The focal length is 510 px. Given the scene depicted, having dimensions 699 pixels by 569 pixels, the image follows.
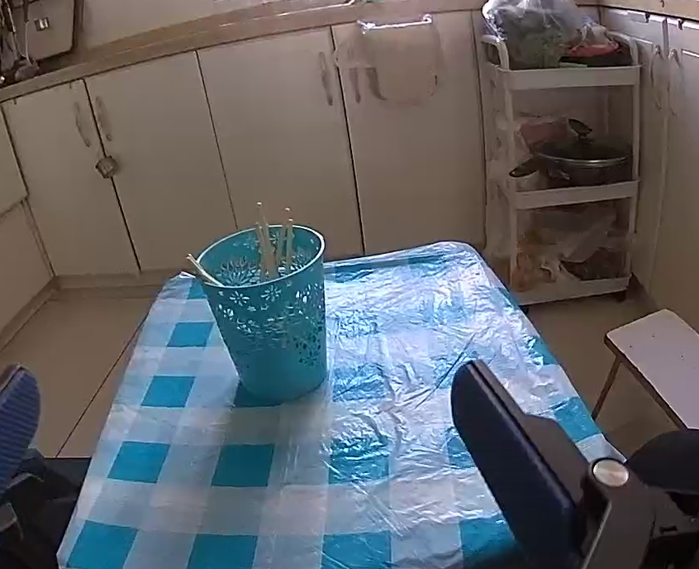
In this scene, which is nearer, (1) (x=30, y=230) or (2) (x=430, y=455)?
(2) (x=430, y=455)

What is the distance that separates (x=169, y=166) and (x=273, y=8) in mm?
735

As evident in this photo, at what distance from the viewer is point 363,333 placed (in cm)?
63.2

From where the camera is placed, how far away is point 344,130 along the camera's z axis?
1.32 m

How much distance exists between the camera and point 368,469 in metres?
0.45

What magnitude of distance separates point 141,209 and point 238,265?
3.483 feet

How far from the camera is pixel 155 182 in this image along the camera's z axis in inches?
55.73

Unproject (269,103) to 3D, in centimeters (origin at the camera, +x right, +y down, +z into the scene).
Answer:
(-20.4, -48.1, 128.6)

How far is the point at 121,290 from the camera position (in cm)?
163.0

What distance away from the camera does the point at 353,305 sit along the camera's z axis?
2.254 feet

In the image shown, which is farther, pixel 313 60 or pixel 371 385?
pixel 313 60

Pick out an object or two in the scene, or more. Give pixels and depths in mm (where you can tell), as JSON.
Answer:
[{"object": "white stool", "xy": [693, 394]}, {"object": "blue-and-white checked cloth", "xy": [313, 469], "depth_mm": 457}, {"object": "white shelf cart", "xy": [566, 197], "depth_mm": 1118}, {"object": "teal perforated basket", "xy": [273, 316], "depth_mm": 478}]

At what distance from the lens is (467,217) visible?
4.719 ft

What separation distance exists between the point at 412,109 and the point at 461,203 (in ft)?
1.00

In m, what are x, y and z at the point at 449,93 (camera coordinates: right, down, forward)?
(0.276, -0.487, 1.249)

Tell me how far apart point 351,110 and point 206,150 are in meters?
0.43

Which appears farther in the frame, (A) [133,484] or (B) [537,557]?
(A) [133,484]

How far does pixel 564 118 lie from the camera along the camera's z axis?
120.7 centimetres
